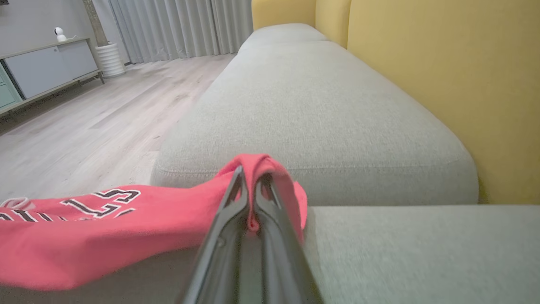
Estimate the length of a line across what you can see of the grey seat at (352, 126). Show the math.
Physical span ≈ 52.8 cm
Opposite edges: (194, 107), (458, 140)
Apparent span = √((458 - 194)² + (140 - 107)²) = 266 px
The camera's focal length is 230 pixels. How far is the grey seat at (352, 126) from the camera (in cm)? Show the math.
Distance = focal length · physical span / apparent span = 230 · 52.8 / 266 = 45.7 cm
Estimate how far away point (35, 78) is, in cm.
185.6
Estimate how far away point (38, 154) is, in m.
1.29
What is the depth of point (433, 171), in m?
0.33
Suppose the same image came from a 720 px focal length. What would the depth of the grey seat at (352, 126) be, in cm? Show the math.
Distance = focal length · physical span / apparent span = 720 · 52.8 / 266 = 142.9 cm
